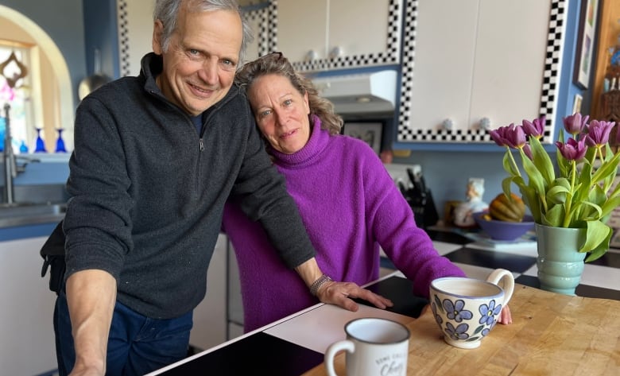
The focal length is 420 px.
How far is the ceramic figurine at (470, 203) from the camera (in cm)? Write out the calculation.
Edges: (483, 178), (460, 226)
True span ≈ 23.5 cm
Span in pixels = √((483 − 460)² + (226 − 178)²) = 53 px
Depth = focal length × true span ÷ span in pixels = 420 × 23.5 ÷ 53 = 186.2 cm
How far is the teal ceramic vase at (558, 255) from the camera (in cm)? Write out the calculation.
Edges: (560, 227), (560, 293)
True span ≈ 14.3 cm
Span in pixels = 293 − 227 = 66 px
Depth = focal length × true span ÷ span in pixels = 420 × 14.3 ÷ 66 = 91.0 cm
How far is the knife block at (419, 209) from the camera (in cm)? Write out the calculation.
Edges: (415, 188), (431, 226)
True span ≈ 19.2 cm
Span in pixels = √((431 − 415)² + (226 − 188)²) = 41 px
Depth = focal length × true span ÷ span in pixels = 420 × 19.2 ÷ 41 = 196.7 cm
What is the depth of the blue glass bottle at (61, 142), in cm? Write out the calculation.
Edges: (60, 128), (60, 153)
True span ≈ 17.3 cm
Span in pixels = 153 − 128 = 25 px
Depth = focal length × true span ÷ span in pixels = 420 × 17.3 ÷ 25 = 290.6 cm
